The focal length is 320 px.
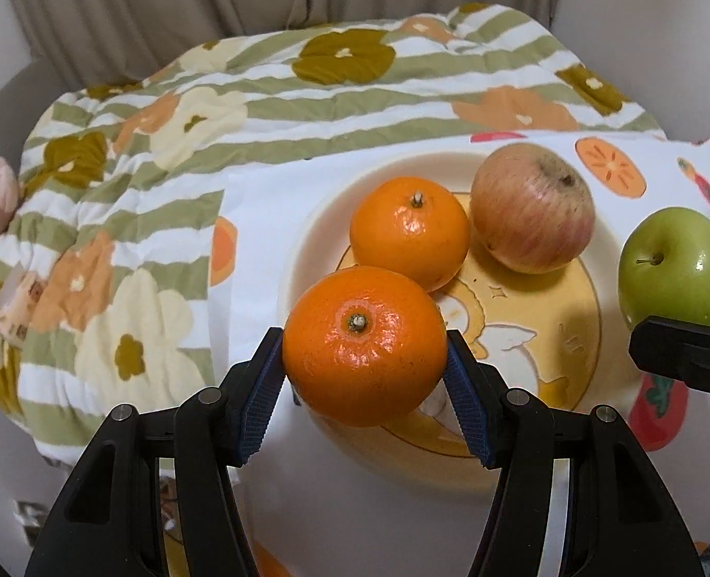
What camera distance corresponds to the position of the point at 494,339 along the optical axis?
6.17 inches

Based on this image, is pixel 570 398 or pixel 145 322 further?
pixel 145 322

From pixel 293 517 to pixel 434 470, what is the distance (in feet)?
0.245

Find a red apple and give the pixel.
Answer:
(533, 207)

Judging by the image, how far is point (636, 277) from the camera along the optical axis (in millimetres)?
79

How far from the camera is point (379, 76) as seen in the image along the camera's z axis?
0.603 meters

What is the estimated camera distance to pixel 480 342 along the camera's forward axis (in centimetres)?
15.7

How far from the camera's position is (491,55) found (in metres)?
0.567

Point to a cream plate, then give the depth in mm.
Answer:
[315,232], 167 mm

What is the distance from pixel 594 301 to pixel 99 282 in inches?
26.19

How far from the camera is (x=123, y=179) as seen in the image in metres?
0.539

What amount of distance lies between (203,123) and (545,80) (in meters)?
0.803

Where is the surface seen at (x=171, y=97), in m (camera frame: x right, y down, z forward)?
(-0.496, -0.488, 0.628)

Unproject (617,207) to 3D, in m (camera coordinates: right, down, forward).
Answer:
(0.218, -0.060, 0.193)

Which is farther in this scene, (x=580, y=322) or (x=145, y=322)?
(x=145, y=322)

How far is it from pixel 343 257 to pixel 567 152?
23.1 cm

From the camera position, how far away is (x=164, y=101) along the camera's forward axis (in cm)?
63.0

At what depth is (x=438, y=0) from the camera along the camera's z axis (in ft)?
2.645
